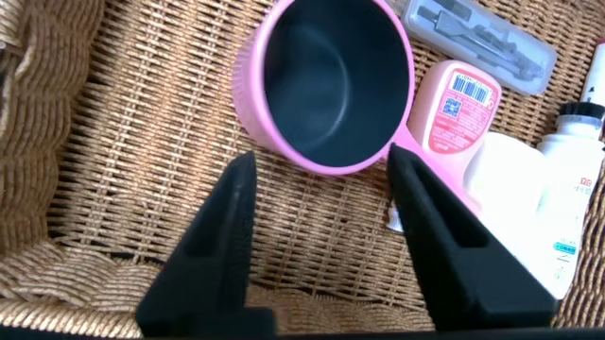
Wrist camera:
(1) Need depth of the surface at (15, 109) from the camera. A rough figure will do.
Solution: 13 cm
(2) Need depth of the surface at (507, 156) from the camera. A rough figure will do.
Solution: 21 cm
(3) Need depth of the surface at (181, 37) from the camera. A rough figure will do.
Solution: 18 cm
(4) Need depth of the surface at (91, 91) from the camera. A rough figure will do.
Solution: 17 cm
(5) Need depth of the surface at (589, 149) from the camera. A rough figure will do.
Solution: 23 cm
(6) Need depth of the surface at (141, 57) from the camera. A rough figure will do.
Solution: 18 cm
